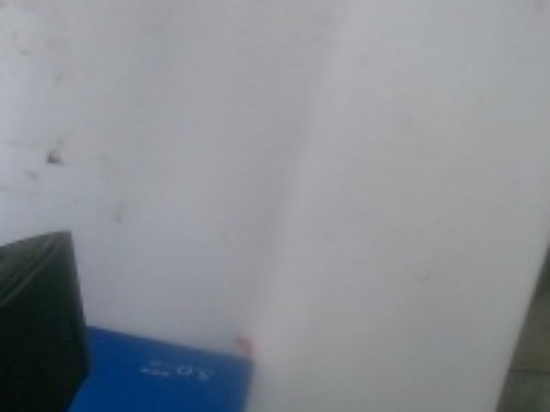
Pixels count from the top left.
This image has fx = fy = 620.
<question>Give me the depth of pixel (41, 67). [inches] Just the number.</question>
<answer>12.3</answer>
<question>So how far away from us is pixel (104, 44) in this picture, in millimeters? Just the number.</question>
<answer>309</answer>
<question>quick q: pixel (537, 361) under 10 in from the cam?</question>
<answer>no</answer>
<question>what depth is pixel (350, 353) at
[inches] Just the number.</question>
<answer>13.1</answer>
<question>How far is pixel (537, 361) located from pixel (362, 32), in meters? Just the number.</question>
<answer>0.257</answer>
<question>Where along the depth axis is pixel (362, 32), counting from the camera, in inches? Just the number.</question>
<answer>11.9</answer>
